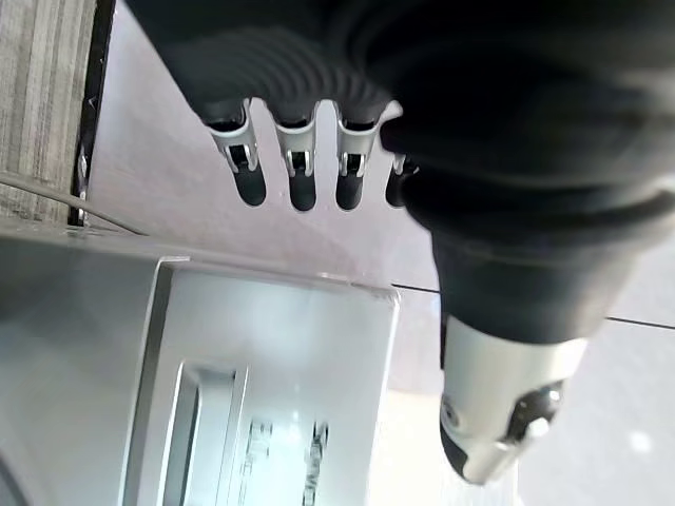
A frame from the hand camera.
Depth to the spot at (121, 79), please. 71.9 cm, roughly.
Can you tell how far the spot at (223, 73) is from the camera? About 7.3 cm from the camera.
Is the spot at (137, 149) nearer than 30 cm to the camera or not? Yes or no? No
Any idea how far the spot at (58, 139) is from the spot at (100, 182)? About 10.8 cm, straight-line.
